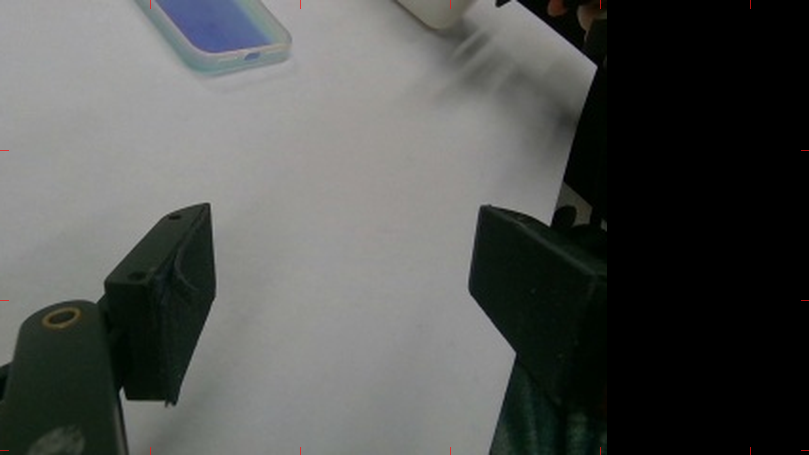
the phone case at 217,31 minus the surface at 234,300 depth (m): 0.078
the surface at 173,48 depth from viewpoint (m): 0.225
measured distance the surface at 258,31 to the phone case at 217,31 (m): 0.029
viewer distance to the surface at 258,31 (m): 0.261
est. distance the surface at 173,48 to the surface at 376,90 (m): 0.134
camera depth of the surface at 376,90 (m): 0.281
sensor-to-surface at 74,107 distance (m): 0.182
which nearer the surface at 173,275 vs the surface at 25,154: surface at 173,275
